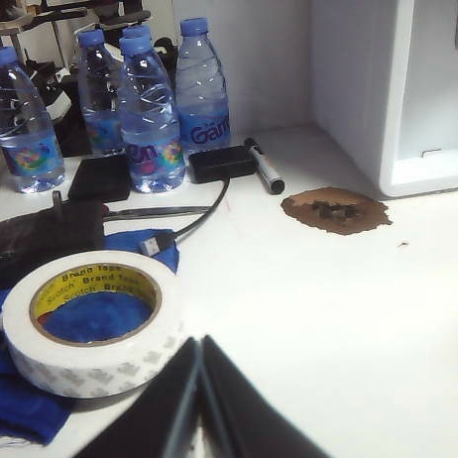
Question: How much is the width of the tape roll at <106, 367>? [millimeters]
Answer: about 109 millimeters

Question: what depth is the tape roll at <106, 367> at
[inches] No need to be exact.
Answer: about 10 inches

